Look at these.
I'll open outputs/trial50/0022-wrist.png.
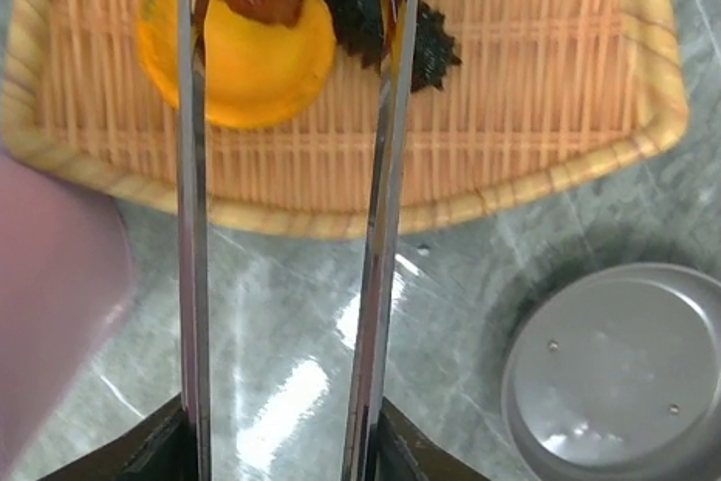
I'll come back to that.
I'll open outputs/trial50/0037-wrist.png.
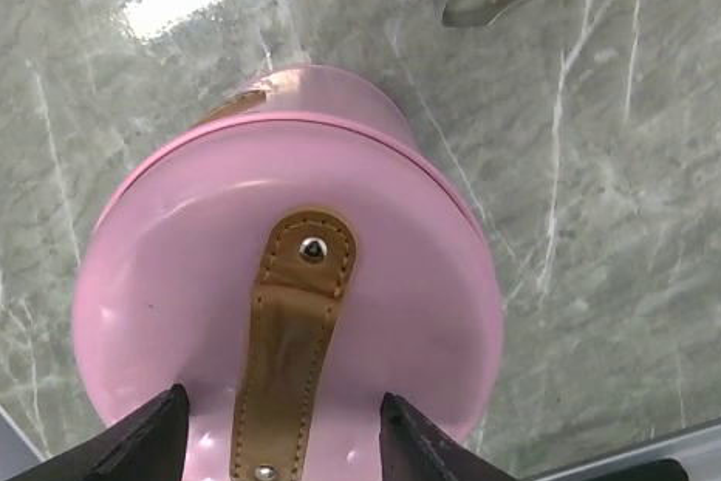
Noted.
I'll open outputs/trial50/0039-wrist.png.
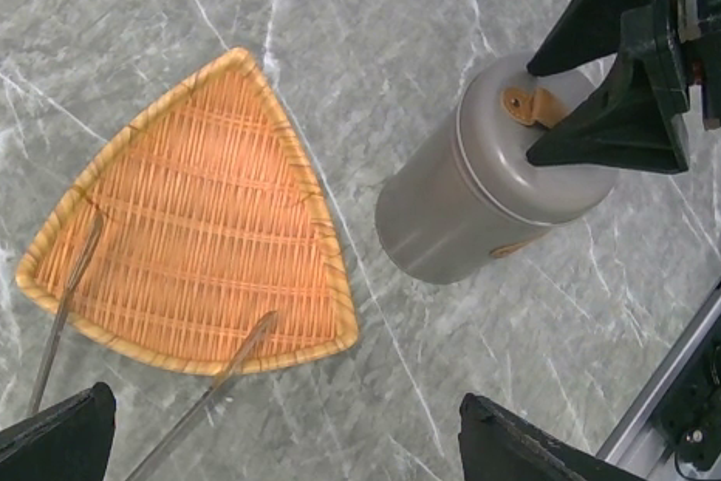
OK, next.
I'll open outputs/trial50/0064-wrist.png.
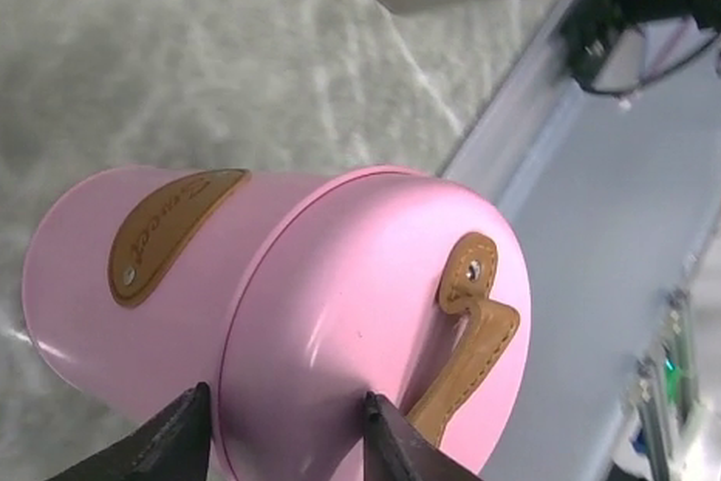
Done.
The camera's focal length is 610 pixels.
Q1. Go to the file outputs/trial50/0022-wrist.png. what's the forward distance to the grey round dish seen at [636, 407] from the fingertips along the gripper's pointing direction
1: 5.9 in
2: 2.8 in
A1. 2

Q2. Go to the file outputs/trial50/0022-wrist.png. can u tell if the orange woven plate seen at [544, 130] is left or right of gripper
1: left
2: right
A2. 2

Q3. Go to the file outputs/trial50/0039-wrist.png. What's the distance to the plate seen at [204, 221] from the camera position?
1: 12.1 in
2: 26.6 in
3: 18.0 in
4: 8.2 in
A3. 3

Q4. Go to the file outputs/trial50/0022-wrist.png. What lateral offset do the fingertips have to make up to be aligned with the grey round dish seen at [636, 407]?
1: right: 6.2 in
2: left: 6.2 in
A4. 1

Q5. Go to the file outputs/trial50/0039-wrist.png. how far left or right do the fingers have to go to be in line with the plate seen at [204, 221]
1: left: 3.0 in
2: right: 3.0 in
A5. 1

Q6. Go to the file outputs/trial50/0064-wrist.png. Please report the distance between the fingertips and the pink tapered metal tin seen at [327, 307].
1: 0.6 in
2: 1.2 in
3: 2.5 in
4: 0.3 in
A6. 2

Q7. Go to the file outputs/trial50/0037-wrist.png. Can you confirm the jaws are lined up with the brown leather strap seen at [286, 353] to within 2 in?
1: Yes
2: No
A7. 1

